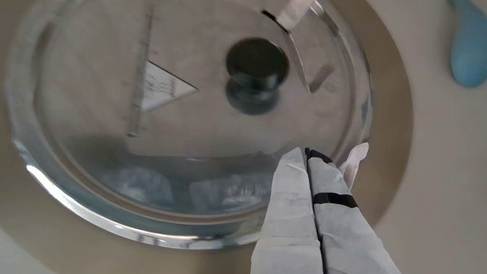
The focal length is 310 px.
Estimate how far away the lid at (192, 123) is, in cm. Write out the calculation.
True size: about 23.5 cm
Edge pixels: (10, 123), (371, 123)
Size in the image = 371 - 10 = 361 px
Distance = focal length * true size / size in the image = 310 * 23.5 / 361 = 20.2 cm
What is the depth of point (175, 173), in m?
0.20
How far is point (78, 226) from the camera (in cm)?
17.7
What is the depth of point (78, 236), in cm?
17.6
